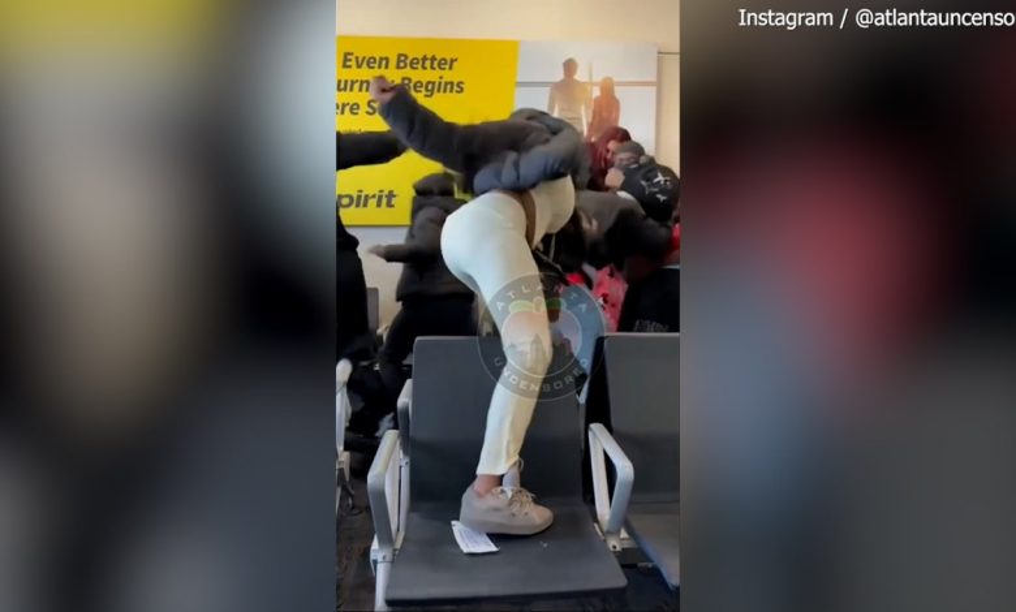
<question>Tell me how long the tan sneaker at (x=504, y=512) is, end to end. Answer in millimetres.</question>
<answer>271 mm</answer>
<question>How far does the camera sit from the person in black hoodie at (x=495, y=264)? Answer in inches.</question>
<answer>87.4 in</answer>
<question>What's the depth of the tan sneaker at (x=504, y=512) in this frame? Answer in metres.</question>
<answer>2.207 m</answer>
